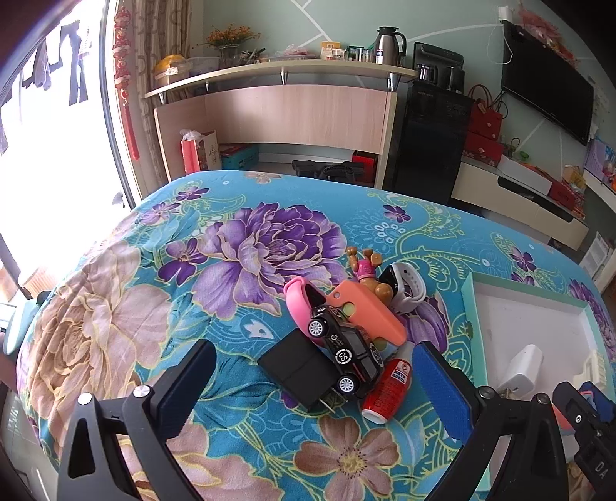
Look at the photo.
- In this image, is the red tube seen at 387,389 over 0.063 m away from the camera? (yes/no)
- Yes
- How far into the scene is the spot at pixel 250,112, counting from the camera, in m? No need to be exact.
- In this image, the depth of the spot at pixel 250,112 is roughly 1.22 m.
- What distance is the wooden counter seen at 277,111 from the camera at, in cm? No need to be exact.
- Looking through the camera, the wooden counter seen at 277,111 is about 119 cm away.
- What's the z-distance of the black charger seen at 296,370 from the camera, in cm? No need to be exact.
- The camera is separated from the black charger seen at 296,370 by 15 cm.
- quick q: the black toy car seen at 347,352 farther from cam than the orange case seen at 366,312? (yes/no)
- No
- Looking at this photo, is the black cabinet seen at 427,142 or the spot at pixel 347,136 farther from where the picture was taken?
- Comparing the black cabinet seen at 427,142 with the spot at pixel 347,136, the object at greater depth is the spot at pixel 347,136.
